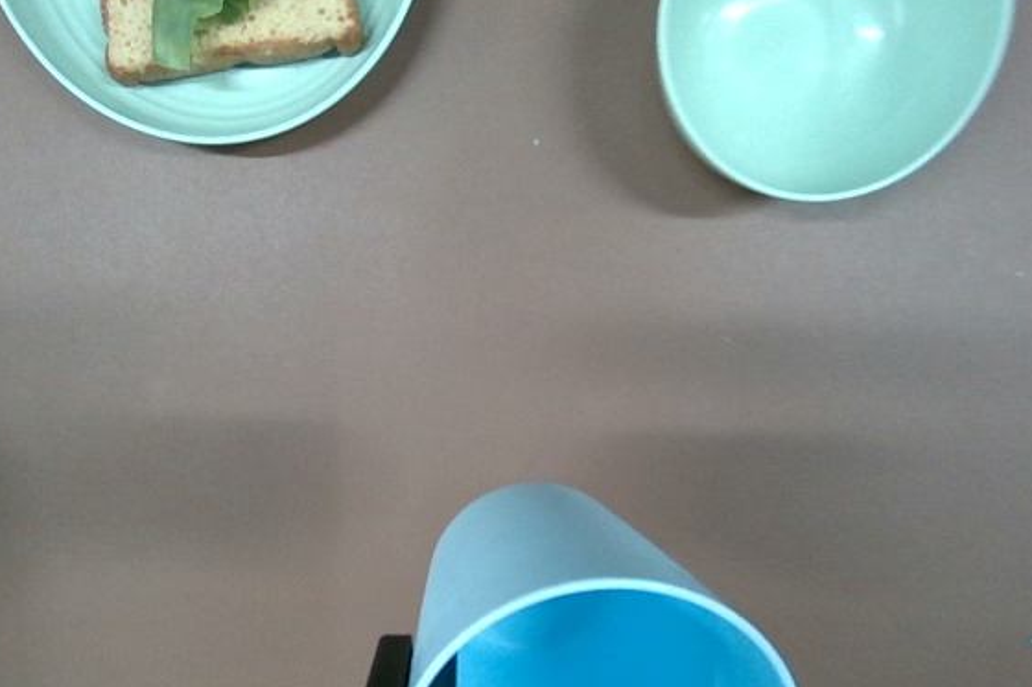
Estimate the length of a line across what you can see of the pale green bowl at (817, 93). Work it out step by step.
Actual size ≈ 12.6 cm
Edges: (664, 92), (986, 92)
Size in pixels = 986 − 664 = 322 px
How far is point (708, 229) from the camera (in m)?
0.346
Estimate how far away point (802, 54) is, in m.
0.319
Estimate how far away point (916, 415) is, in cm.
36.3
